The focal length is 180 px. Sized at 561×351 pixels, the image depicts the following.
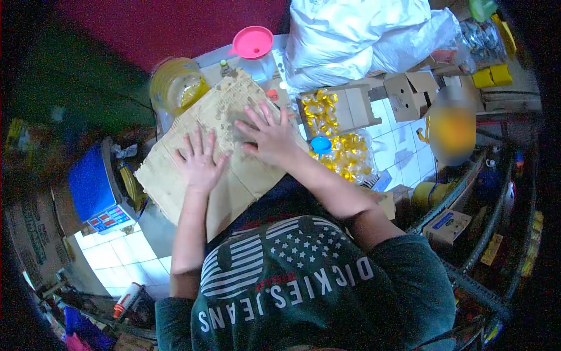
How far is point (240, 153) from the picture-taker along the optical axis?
1.397 ft

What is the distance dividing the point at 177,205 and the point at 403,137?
1.219 metres

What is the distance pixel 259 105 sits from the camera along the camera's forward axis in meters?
0.403

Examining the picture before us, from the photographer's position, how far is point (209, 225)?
400 millimetres

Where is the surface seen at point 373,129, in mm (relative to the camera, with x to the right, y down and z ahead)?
(572, -233, 903)

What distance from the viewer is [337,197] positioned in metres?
0.315

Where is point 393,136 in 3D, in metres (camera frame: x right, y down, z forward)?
(0.730, -0.206, 0.908)

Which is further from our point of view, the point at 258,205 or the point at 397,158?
the point at 397,158

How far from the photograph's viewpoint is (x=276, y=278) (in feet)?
0.597

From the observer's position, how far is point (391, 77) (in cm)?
77.2

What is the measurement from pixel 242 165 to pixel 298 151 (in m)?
0.142

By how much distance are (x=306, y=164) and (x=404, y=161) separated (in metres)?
0.975

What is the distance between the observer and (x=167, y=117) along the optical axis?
0.668 metres

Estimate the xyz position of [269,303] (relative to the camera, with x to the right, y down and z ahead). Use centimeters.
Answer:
(-0.6, 14.9, 15.9)

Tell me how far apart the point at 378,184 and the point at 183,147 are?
0.980m

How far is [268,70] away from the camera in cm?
59.2

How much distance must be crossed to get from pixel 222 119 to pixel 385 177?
0.948m

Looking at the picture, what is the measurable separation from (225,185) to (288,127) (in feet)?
0.663

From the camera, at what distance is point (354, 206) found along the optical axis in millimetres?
303
